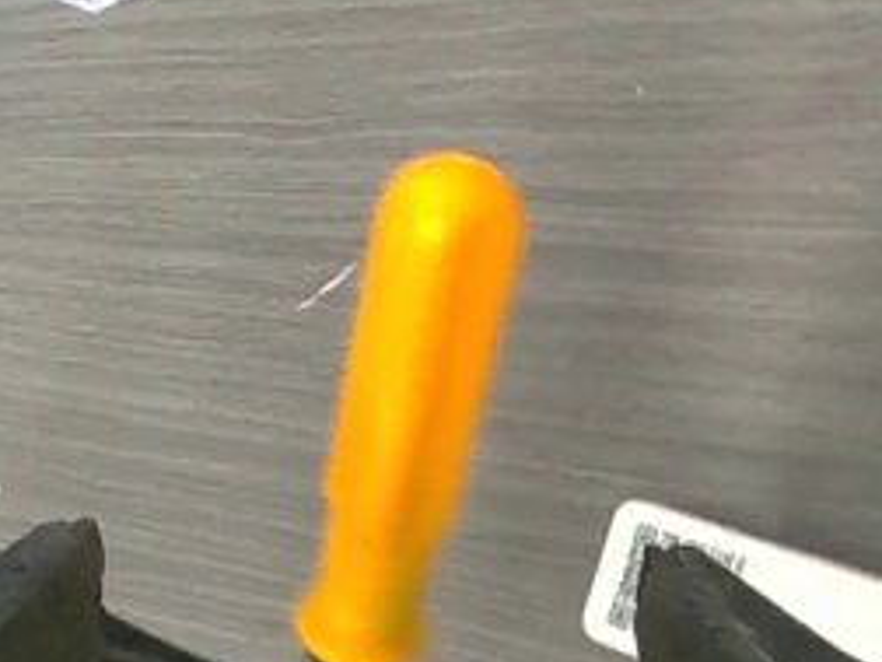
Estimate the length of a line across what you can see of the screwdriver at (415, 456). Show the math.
Real size ≈ 1.7 cm
Endpoints: (337, 437), (466, 469)
Size in pixels = √((466 - 337)² + (469 - 437)²) = 133 px
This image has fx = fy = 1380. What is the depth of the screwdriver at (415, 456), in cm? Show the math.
Depth = focal length · real size / size in pixels = 1380 · 1.7 / 133 = 17.6 cm
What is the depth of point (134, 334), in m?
0.467
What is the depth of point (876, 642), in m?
0.289
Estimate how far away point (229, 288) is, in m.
0.444
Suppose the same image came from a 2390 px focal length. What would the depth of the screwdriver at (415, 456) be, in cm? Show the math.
Depth = focal length · real size / size in pixels = 2390 · 1.7 / 133 = 30.5 cm
